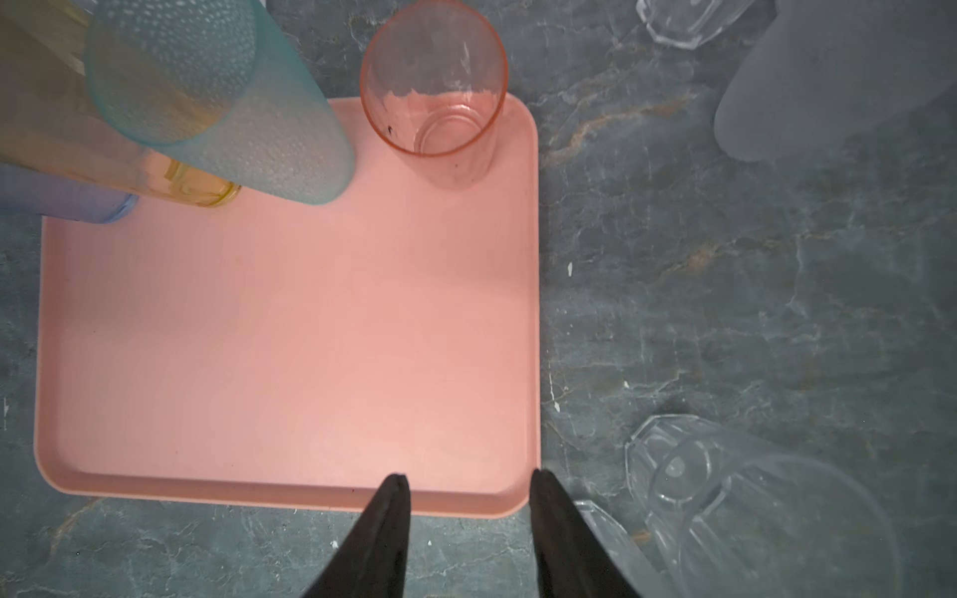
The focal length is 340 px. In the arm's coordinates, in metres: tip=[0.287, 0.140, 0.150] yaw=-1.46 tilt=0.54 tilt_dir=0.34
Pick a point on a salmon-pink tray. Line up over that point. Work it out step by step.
Salmon-pink tray: at (280, 352)
Where the gripper would land: (490, 385)
Gap right in the image ≈ -0.156 m
Gap up in the image ≈ 0.021 m
Image right, in the arm's axes = (cos(yaw), sin(yaw)) = (cos(-1.46), sin(-1.46)) = (0.111, -0.994)
Image up, in the arm's axes = (-sin(yaw), cos(yaw)) = (0.994, 0.111)
Move = gap right · image right + gap up · image up = -0.156 · (0.111, -0.994) + 0.021 · (0.994, 0.111) = (0.004, 0.157) m
New position = tip + move = (0.287, 0.140) + (0.004, 0.157) = (0.291, 0.297) m
Distance to move = √(0.004² + 0.157²) = 0.157 m
Lined up already (within 0.02 m)? 0.157 ≥ 0.02, so no
